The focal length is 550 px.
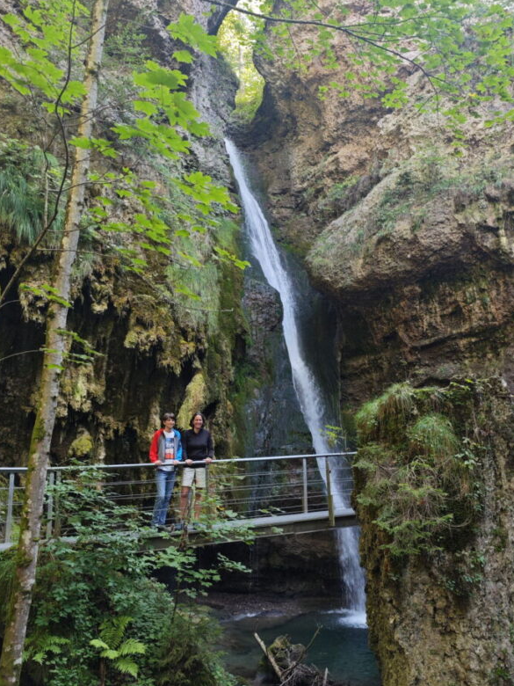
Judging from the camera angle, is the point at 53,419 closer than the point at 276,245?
Yes

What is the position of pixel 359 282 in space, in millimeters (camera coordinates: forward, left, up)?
(13897, -2647, 1545)

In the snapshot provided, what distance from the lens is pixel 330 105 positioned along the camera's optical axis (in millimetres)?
18687

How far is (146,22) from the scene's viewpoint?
49.4 ft

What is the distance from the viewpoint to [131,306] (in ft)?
35.8

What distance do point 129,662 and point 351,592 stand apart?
8874 mm

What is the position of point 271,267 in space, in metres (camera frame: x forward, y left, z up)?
(17.14, -0.49, 2.36)

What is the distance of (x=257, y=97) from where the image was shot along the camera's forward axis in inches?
1078

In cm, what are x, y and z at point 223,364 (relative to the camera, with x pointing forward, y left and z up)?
(1310, 78, -51)

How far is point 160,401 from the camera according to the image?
36.8 feet

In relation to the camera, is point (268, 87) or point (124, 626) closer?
point (124, 626)

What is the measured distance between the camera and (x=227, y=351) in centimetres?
1337

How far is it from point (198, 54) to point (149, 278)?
10584mm

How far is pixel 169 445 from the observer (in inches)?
295

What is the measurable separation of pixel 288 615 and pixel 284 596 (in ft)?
4.16

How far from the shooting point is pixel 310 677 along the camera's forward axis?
22.7 ft

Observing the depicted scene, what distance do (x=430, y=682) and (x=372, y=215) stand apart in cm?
1142

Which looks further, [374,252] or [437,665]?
[374,252]

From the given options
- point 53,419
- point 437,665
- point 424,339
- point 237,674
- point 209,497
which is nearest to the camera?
point 53,419

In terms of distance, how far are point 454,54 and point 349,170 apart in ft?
41.4

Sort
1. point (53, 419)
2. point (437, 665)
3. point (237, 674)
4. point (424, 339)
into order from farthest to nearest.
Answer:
1. point (424, 339)
2. point (237, 674)
3. point (437, 665)
4. point (53, 419)

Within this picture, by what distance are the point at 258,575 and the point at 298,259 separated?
9684mm

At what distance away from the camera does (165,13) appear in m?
16.0
